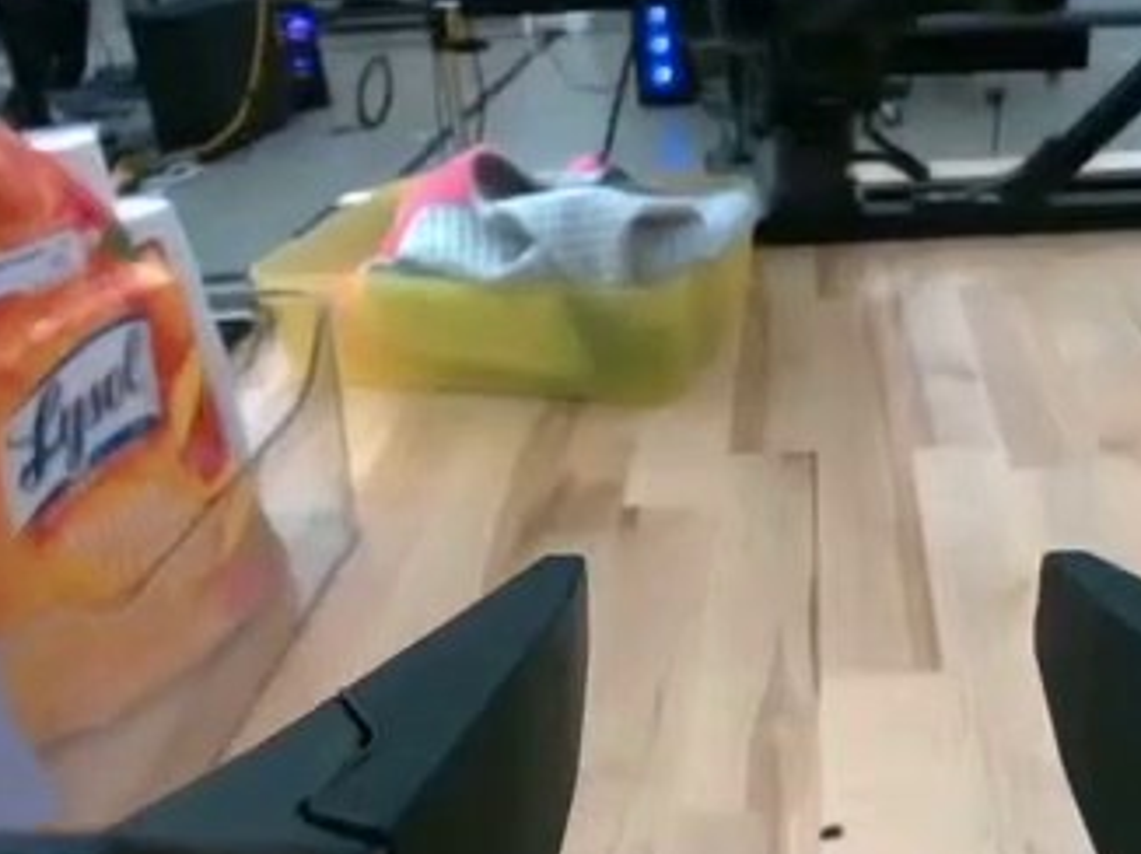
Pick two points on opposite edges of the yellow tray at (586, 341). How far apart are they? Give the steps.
Physical size ≈ 26.7 cm
Edges: (258, 262), (720, 342)
Size in the image = √((720 - 258)² + (342 - 262)²) = 469 px
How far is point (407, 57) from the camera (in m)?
5.486
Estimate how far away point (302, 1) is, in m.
5.026
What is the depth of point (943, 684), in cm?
39.2
